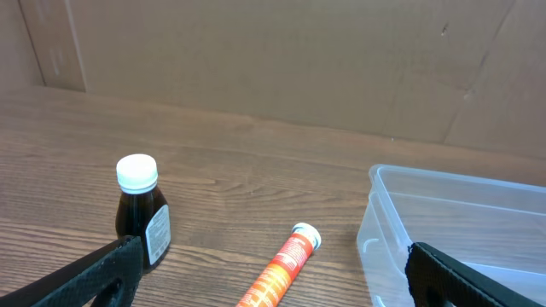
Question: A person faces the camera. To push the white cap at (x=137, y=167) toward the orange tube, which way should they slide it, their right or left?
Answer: Left.

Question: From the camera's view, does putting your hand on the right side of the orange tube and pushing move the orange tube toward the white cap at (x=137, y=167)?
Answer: Yes.

